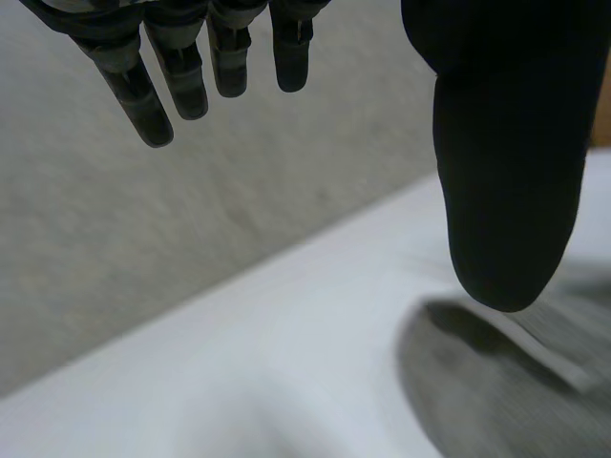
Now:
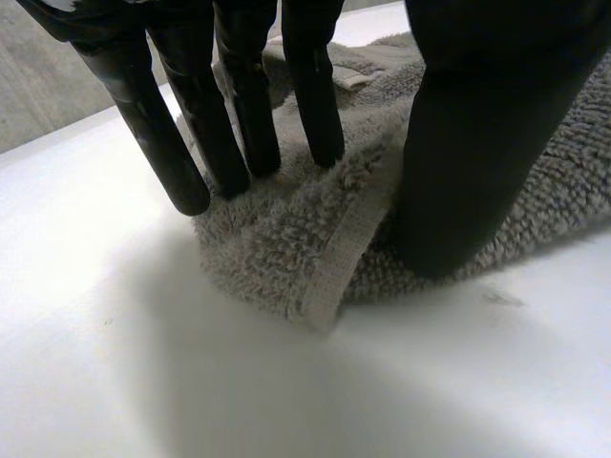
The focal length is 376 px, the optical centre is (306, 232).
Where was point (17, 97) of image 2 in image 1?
[212, 236]
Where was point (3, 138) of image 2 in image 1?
[198, 267]
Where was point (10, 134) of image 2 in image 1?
[203, 263]
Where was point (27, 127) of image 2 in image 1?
[214, 257]
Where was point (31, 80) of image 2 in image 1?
[223, 222]
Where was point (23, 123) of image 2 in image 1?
[213, 255]
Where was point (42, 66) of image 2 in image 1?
[231, 211]
